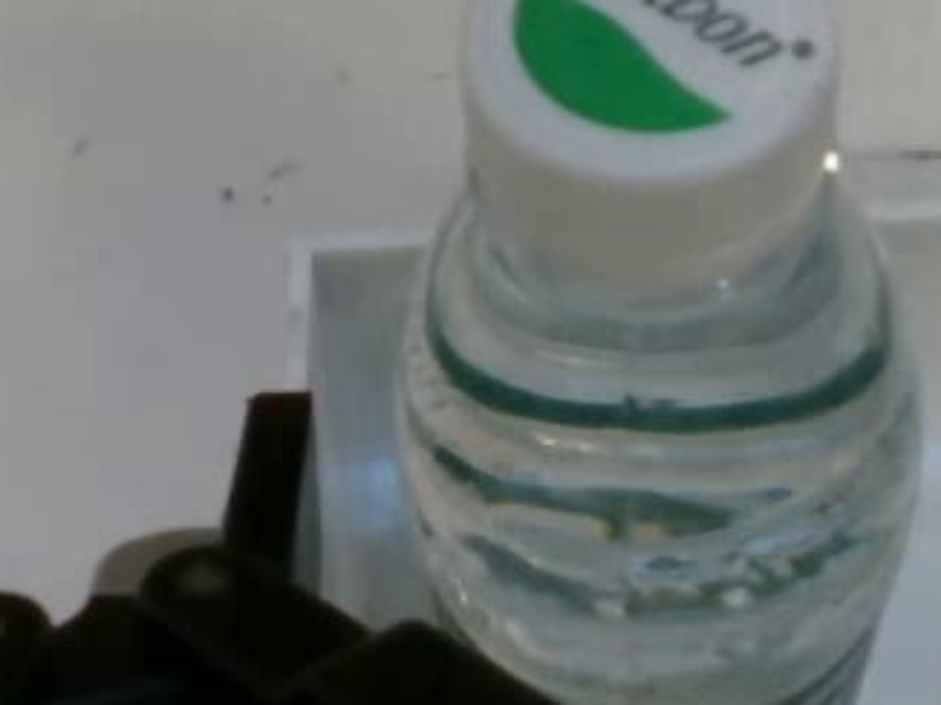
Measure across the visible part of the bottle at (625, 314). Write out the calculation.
Real size ≈ 5.1 cm
Opposite edges: (411, 314), (899, 314)
Size in the image = 899 − 411 = 488 px
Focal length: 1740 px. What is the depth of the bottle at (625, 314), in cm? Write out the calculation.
Distance = focal length × real size / size in the image = 1740 × 5.1 / 488 = 18.2 cm
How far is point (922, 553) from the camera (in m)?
0.31
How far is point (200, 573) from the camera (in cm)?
13.2
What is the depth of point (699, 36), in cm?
14.6
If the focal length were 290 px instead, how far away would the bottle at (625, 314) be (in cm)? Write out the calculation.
Distance = focal length × real size / size in the image = 290 × 5.1 / 488 = 3.0 cm
